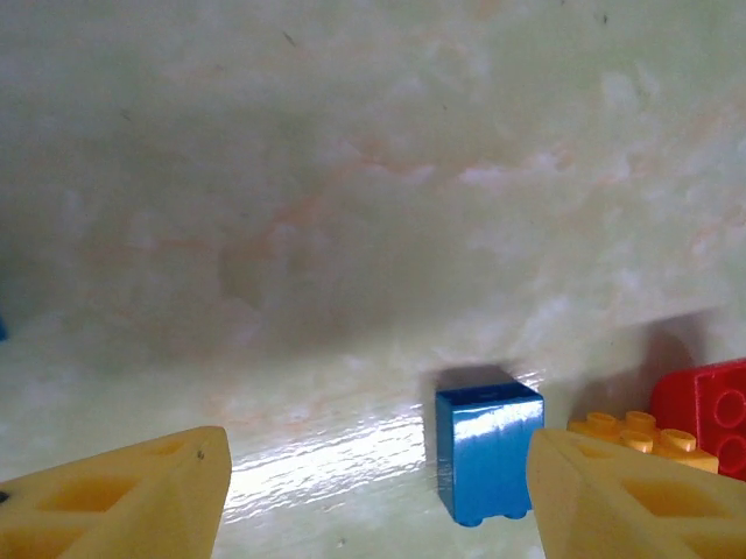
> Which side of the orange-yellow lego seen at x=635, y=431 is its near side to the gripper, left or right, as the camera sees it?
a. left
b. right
a. left
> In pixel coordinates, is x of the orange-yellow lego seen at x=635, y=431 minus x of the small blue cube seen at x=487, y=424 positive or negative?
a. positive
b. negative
a. positive
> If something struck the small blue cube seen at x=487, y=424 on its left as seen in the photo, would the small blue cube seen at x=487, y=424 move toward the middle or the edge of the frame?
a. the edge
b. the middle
a. the edge
